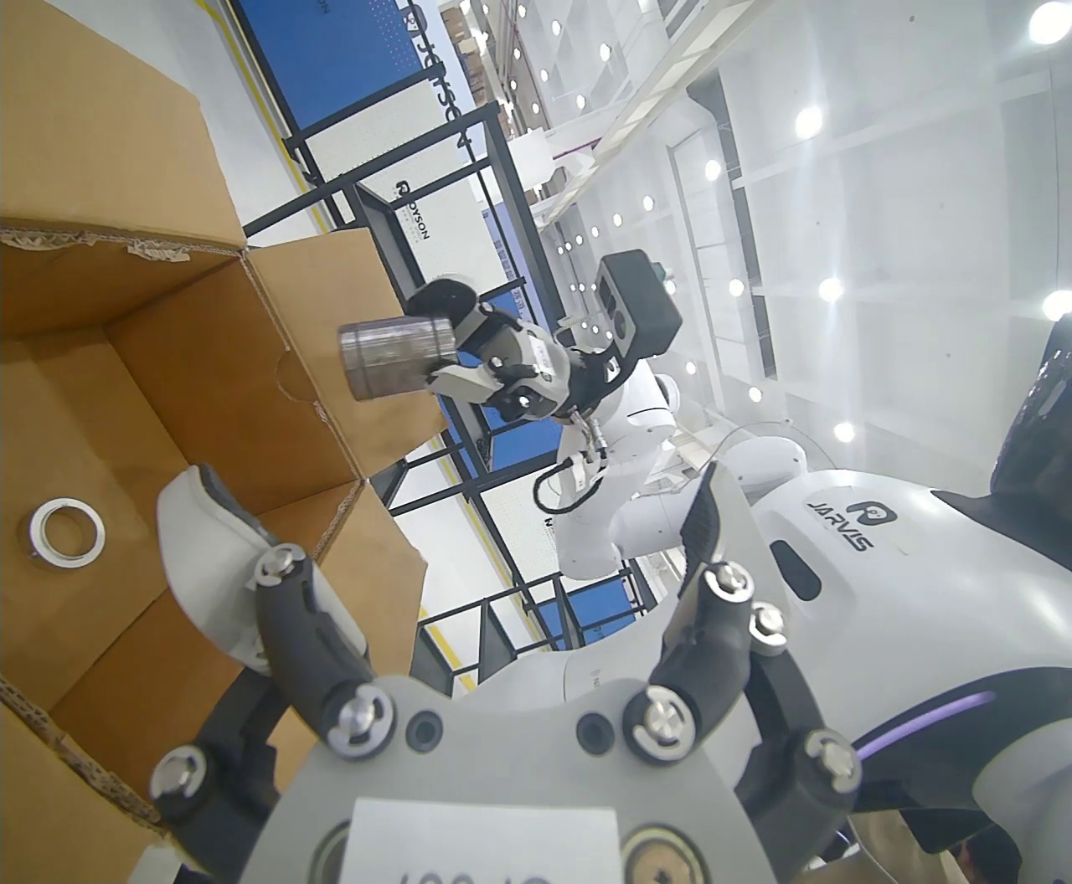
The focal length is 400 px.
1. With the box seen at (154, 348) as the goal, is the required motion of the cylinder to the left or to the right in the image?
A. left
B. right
A. left
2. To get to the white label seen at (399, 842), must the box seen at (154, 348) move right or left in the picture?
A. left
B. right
B. right
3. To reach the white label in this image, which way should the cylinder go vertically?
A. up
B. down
B. down
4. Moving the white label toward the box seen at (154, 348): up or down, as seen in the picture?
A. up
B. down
A. up
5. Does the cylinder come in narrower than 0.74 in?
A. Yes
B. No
B. No
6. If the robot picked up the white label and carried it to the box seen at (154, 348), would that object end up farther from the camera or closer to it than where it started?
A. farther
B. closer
A. farther
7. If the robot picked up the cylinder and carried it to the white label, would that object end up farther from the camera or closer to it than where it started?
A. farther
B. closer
B. closer
